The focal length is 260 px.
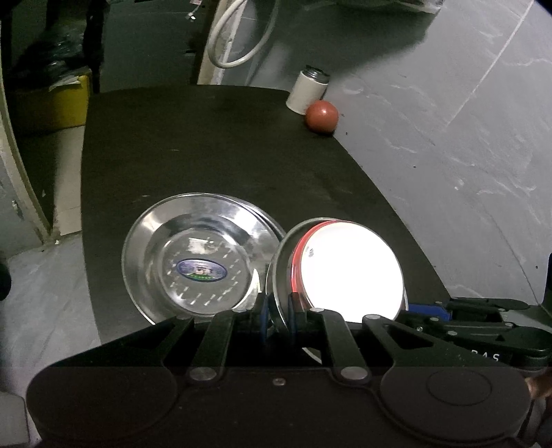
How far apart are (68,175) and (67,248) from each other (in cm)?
46.1

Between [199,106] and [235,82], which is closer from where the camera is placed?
[199,106]

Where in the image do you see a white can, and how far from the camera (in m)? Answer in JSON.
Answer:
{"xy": [307, 90], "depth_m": 0.493}

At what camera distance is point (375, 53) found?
0.382 meters

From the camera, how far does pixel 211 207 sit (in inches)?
10.70

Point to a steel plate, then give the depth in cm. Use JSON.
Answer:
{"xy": [281, 262], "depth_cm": 18.3}

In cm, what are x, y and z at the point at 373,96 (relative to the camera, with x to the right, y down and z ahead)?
(18.1, -27.4, 42.6)

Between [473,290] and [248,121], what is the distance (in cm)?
51.0

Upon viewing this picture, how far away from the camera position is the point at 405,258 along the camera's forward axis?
390 mm

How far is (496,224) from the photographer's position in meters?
0.297

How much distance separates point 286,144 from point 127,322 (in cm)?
38.1

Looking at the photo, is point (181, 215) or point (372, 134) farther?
point (372, 134)

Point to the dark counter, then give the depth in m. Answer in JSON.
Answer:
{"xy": [214, 145], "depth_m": 0.376}

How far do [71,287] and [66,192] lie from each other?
53.4cm

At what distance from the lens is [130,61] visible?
739mm

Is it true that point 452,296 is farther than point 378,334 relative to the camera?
Yes

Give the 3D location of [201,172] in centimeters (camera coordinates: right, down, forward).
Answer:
(-10.9, -8.9, 33.6)

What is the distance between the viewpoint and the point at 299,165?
420 millimetres

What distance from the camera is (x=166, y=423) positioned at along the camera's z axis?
1.46 inches

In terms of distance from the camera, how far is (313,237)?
0.190 m

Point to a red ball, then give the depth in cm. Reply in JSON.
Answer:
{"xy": [321, 116], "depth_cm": 47.5}
